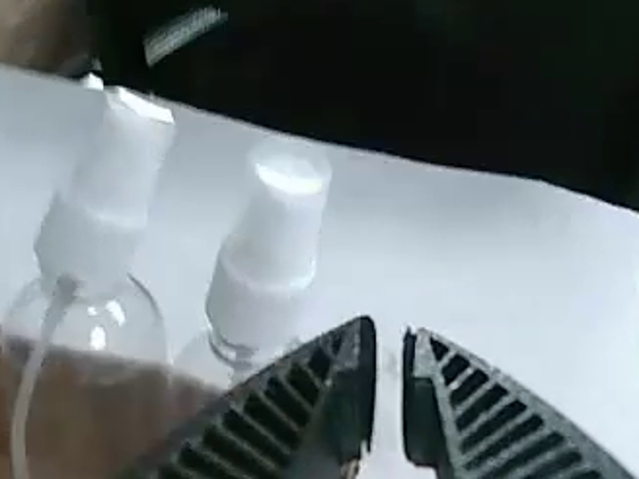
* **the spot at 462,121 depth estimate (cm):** 63.7
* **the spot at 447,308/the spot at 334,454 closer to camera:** spot at 334,454
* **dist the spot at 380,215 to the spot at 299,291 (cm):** 24.7
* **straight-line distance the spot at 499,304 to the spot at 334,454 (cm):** 29.9
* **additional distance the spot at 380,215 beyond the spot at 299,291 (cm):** 24.3
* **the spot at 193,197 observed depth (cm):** 45.3
